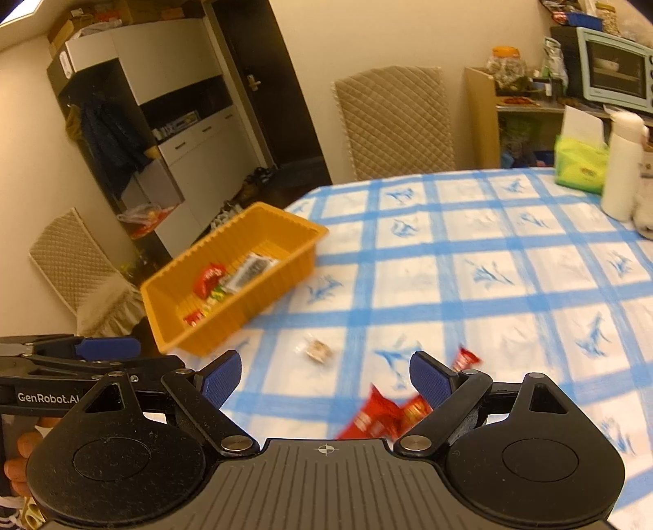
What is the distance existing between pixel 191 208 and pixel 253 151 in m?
1.189

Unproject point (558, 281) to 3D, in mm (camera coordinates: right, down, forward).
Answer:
(296, 0, 308)

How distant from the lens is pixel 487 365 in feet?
0.886

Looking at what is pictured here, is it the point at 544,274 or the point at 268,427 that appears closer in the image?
the point at 268,427

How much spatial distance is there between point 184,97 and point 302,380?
2833 millimetres

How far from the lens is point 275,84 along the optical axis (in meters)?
2.600

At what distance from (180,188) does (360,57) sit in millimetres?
1652

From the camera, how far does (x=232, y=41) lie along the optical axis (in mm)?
2317

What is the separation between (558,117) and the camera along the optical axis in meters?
0.942

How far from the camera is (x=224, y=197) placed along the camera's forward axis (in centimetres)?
258.6

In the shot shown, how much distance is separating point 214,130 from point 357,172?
1898mm

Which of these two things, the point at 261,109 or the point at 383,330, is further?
the point at 261,109

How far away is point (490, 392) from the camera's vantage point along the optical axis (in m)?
0.080

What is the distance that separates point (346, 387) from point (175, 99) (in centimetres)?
276.3

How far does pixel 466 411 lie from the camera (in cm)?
6.8

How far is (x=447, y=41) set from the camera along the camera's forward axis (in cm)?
89.3

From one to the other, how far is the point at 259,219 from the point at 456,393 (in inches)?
20.46

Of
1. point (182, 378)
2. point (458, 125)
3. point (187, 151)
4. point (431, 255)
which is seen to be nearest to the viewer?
point (182, 378)

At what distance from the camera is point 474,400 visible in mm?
73

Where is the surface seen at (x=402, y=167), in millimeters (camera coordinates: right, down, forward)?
(309, -467, 1158)

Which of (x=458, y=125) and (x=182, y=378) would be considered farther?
(x=458, y=125)

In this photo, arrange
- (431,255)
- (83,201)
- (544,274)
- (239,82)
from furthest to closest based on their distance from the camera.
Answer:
(239,82) > (83,201) > (431,255) > (544,274)

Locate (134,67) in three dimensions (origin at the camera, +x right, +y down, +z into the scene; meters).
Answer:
(-1.402, -1.563, 1.473)
